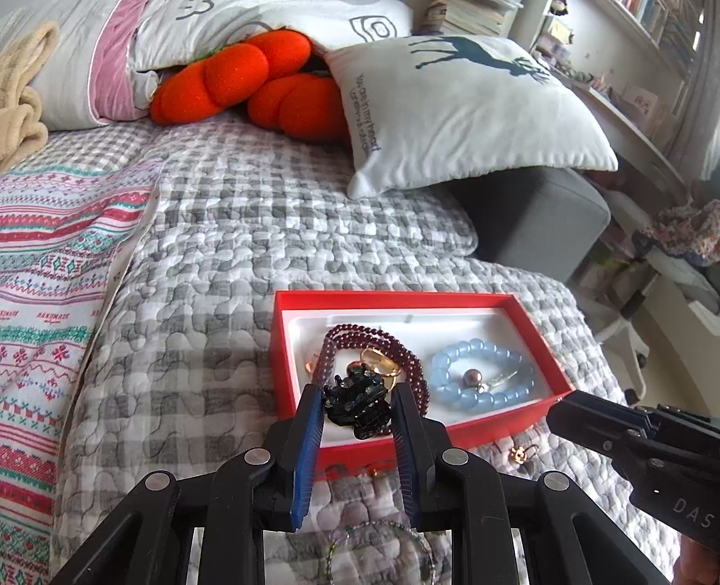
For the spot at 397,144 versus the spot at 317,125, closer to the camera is the spot at 397,144.
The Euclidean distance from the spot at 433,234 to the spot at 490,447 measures 28.8 centimeters.
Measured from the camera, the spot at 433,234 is 42.0 centimeters away.
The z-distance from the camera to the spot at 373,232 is 39.3 centimeters.
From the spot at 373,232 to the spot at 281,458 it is 34.2 centimeters.
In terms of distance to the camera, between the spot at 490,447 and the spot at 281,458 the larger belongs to the spot at 490,447.
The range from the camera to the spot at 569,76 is 81.4 centimeters.
